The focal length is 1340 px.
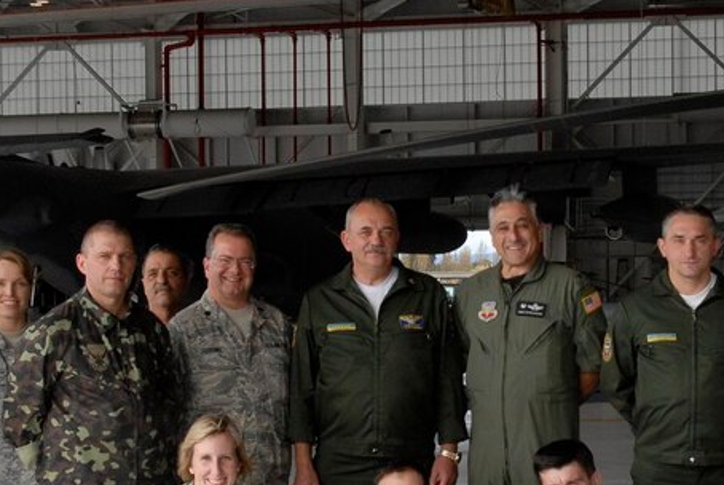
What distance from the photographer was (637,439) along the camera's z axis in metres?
4.45

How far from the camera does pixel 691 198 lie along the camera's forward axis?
29.5m

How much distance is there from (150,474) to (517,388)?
1227mm

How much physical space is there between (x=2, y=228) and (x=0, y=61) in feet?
68.6

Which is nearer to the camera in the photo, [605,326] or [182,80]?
[605,326]

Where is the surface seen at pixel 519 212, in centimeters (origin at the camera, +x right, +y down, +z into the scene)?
(54, -10, 456)

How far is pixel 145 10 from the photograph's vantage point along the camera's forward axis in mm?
21085

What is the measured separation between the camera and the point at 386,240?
4.58 metres

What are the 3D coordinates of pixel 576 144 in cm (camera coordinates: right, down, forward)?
(443, -202, 2759)

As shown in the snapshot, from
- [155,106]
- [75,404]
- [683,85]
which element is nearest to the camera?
[75,404]

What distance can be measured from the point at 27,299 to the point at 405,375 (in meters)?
1.30

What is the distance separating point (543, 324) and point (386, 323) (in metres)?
0.53

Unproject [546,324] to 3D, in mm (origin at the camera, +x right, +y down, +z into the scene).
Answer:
(621, 277, 4487)

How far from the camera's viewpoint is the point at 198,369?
15.0ft

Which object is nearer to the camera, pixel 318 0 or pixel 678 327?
pixel 678 327

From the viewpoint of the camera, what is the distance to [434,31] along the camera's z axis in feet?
95.3

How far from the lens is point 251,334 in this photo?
4648 mm

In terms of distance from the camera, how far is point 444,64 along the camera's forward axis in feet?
95.4

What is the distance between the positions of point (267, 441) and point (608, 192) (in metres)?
9.06

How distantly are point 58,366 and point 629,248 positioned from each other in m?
26.3

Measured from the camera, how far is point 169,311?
17.2 feet

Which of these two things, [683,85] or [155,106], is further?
[683,85]

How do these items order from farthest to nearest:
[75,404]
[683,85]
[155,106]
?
[683,85], [155,106], [75,404]
